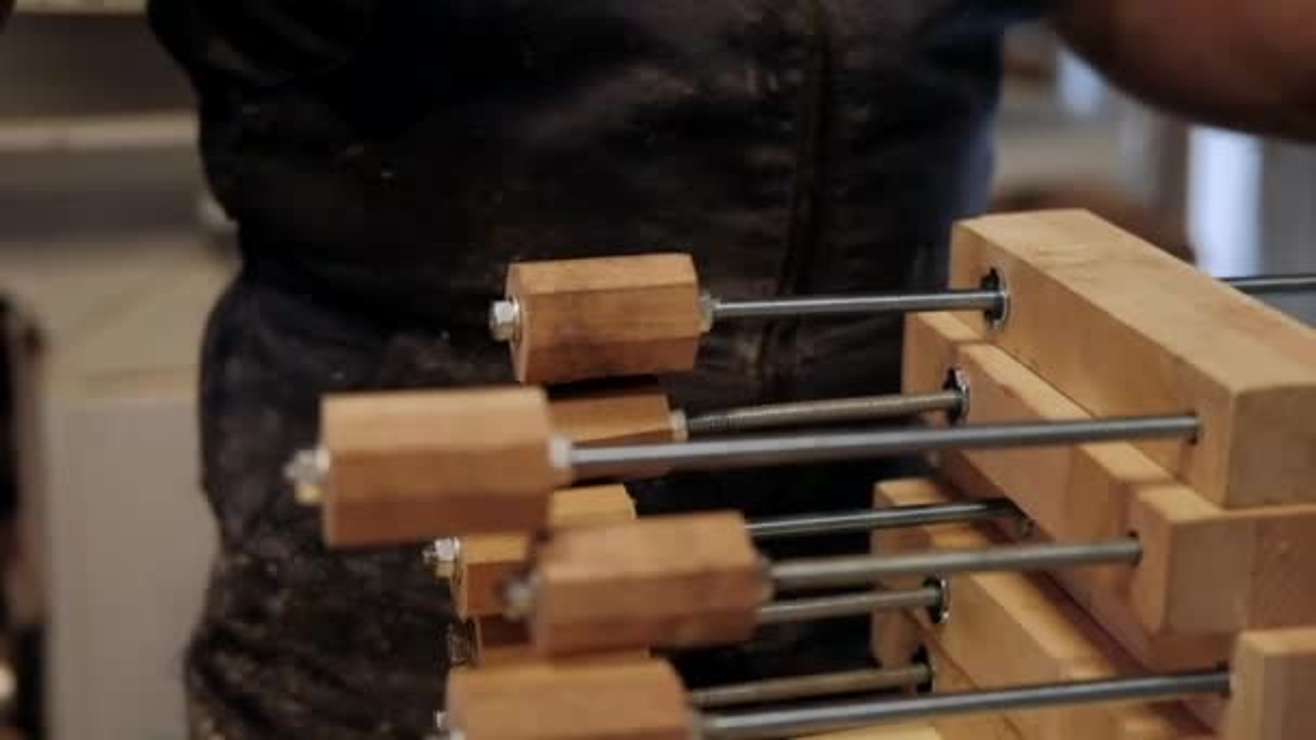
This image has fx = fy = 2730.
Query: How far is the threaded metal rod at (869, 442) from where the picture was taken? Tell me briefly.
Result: Depth: 46.5 in.
